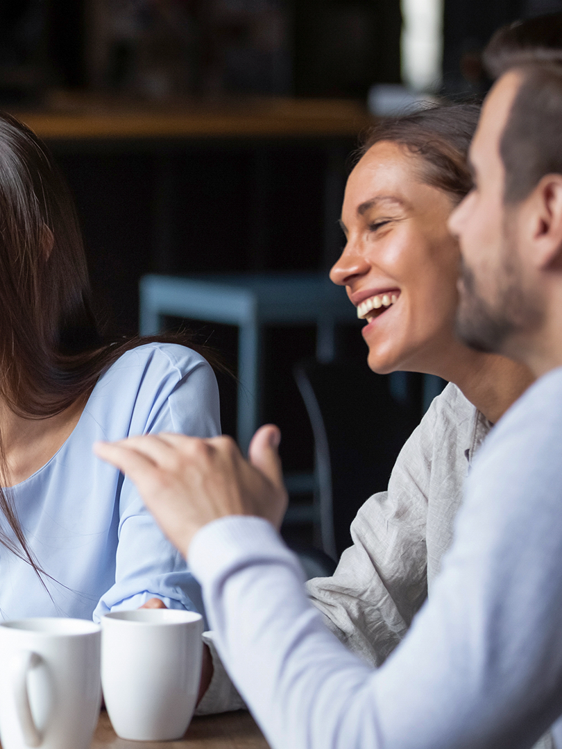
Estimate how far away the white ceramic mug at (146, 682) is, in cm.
244.6
